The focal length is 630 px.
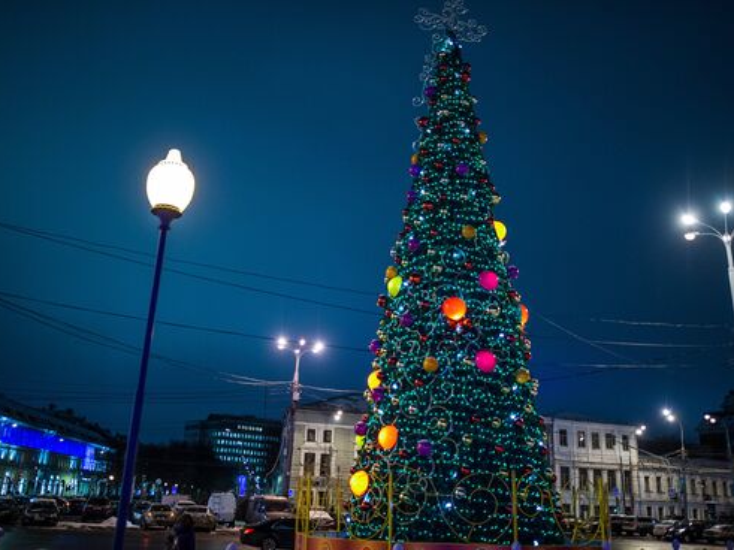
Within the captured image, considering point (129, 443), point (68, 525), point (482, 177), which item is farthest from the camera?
point (68, 525)

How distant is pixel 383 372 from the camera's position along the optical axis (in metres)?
16.0

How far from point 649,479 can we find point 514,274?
60.6m

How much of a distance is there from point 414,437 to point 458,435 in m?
1.00

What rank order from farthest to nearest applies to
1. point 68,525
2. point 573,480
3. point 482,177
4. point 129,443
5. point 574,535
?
point 573,480, point 68,525, point 482,177, point 574,535, point 129,443

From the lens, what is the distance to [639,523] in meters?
47.2

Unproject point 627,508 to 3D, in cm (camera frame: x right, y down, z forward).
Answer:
(2641, 2375, 6431)

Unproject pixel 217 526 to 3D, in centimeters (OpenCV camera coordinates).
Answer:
(-889, 1500, 3742)

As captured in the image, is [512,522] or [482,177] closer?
[512,522]

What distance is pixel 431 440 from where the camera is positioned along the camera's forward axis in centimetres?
1445

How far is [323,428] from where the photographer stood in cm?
6026

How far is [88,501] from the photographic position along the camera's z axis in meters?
37.9

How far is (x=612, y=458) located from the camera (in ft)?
215

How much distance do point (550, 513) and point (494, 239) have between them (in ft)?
21.8

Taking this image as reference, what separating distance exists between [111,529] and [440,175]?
25492 mm

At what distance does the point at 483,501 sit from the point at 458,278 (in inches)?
205

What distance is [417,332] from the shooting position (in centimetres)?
1549

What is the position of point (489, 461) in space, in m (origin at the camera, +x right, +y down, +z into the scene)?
(2.78, 4.22, 14.33)

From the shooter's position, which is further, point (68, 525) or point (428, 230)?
point (68, 525)

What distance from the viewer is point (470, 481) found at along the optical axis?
46.4ft

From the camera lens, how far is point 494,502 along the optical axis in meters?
14.2

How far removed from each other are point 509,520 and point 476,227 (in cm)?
701

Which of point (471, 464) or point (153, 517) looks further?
point (153, 517)
